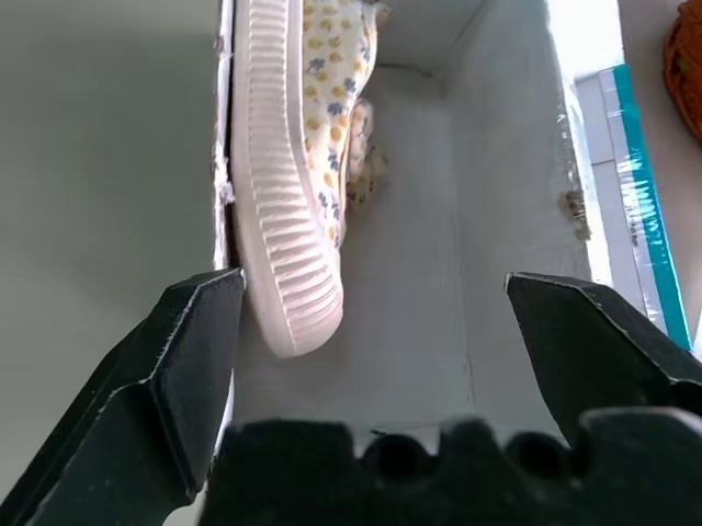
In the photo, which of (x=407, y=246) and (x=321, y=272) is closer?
(x=321, y=272)

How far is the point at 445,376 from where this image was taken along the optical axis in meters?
0.215

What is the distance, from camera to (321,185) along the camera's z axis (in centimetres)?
15.2

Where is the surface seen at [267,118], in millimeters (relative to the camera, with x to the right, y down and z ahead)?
(-25, -45, 136)

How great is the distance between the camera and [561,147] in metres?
0.178

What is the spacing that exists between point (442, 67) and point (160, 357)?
0.250 m

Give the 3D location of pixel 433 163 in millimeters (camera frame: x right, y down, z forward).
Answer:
(49, -55, 242)

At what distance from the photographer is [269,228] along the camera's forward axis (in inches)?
5.08

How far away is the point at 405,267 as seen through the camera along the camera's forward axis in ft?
0.716

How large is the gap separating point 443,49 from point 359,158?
0.097m

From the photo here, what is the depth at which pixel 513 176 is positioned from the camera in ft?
0.662

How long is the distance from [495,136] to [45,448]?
0.713ft

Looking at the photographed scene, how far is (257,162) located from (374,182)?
0.100m

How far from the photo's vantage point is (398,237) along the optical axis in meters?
0.222

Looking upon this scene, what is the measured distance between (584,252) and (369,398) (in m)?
0.108

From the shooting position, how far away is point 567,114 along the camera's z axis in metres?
0.177

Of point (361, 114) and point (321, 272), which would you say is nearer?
point (321, 272)

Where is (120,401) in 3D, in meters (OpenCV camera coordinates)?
(-0.029, 0.018, 0.056)

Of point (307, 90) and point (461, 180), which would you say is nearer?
point (307, 90)

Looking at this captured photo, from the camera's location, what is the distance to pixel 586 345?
0.234 ft

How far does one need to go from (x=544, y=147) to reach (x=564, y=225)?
38mm
